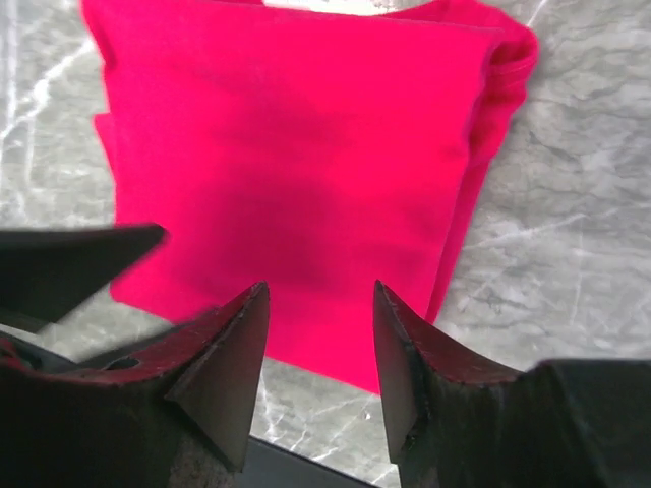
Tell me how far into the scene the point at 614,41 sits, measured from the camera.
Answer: around 181mm
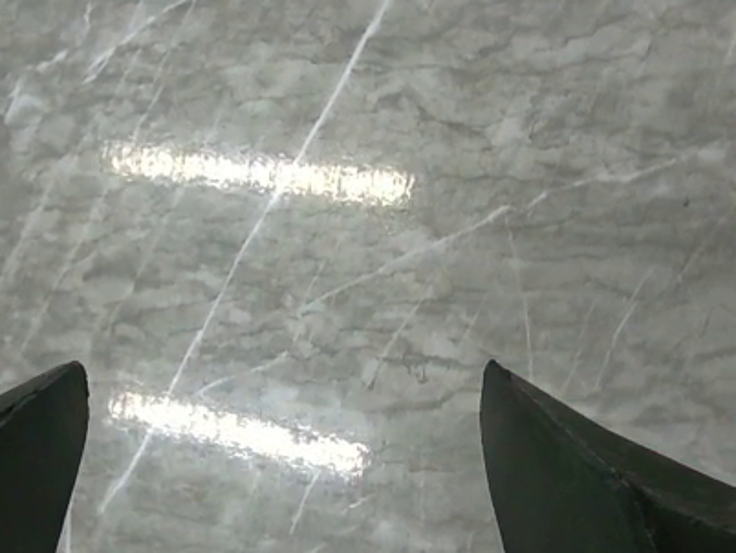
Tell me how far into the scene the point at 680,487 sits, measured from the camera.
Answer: around 86mm
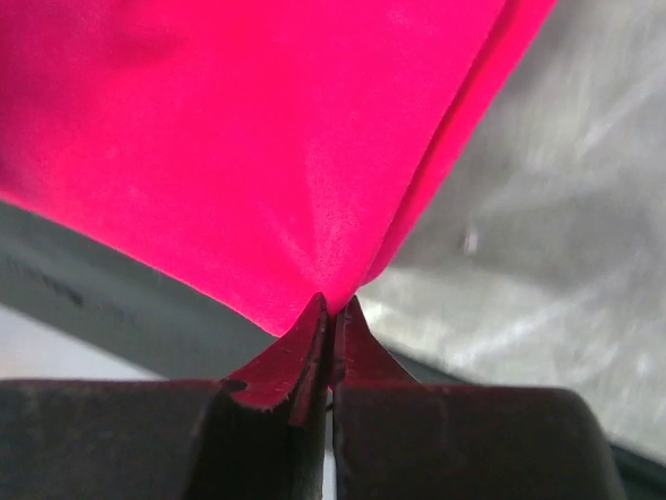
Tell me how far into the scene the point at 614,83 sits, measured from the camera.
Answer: around 124mm
